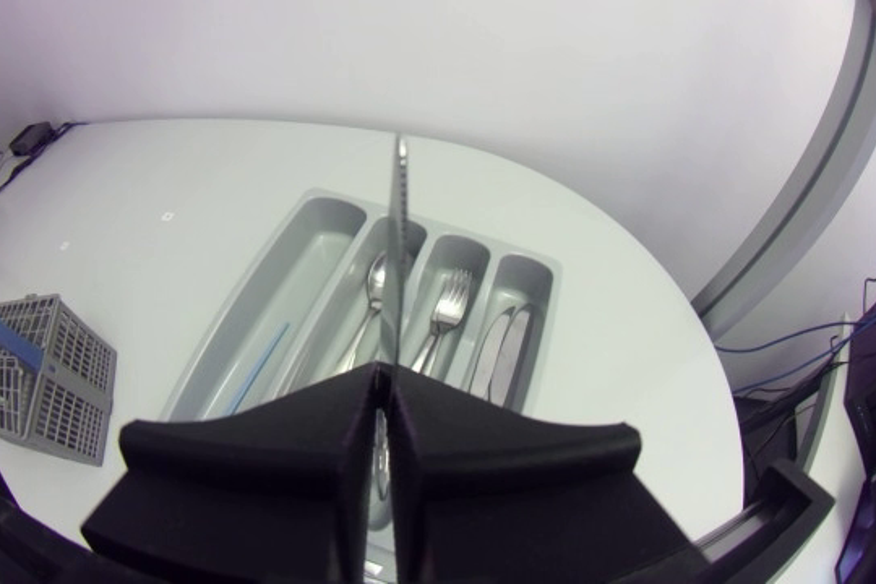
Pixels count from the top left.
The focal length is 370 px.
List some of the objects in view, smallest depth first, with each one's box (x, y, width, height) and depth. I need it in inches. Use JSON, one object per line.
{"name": "silver fork", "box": [412, 269, 60, 106], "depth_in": 14.1}
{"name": "gray cutlery tray", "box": [161, 190, 399, 232], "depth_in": 14.6}
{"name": "silver spoon", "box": [334, 251, 52, 124], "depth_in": 14.6}

